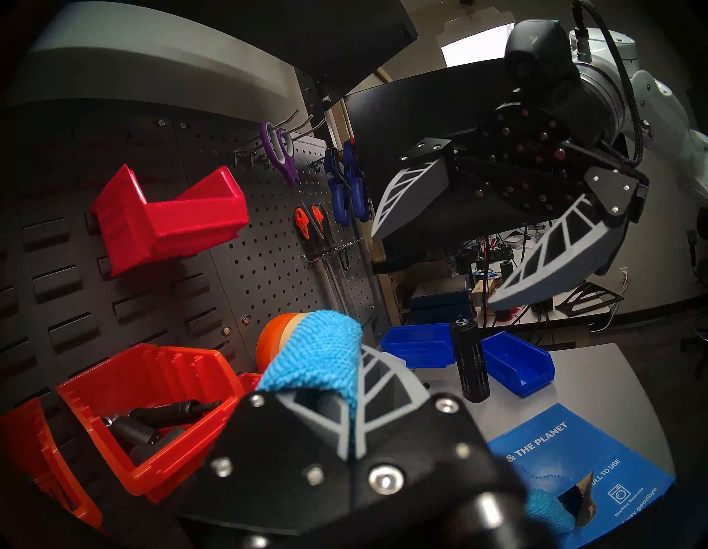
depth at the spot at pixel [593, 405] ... 46.6 centimeters
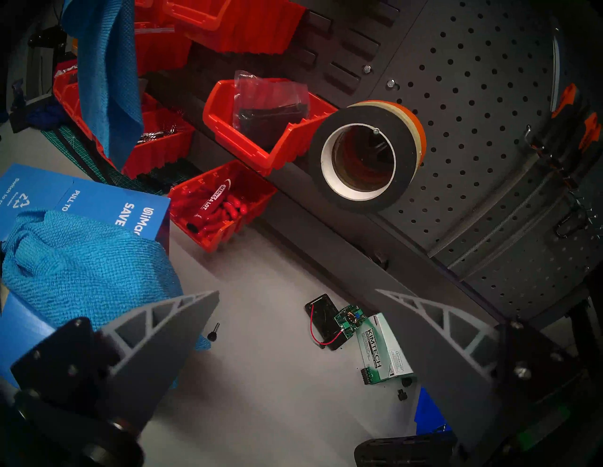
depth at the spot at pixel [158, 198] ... 20.1 centimeters
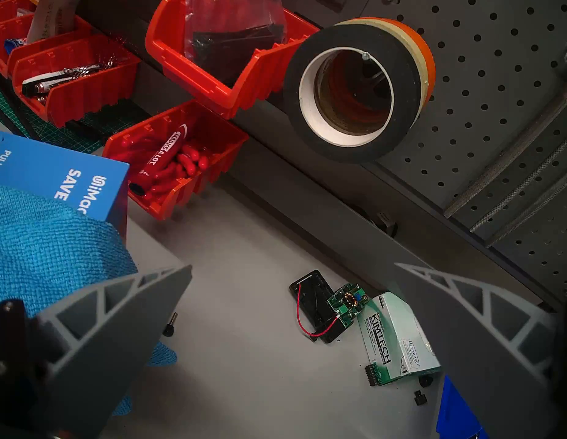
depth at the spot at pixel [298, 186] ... 42.6 centimeters
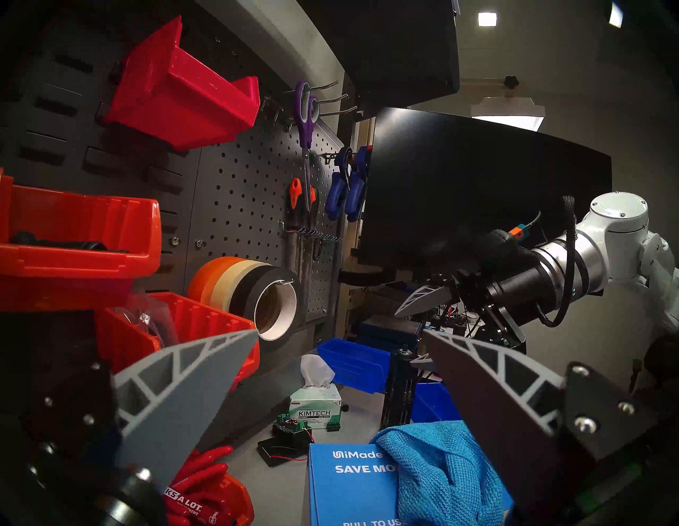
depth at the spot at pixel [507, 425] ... 6.1 centimeters
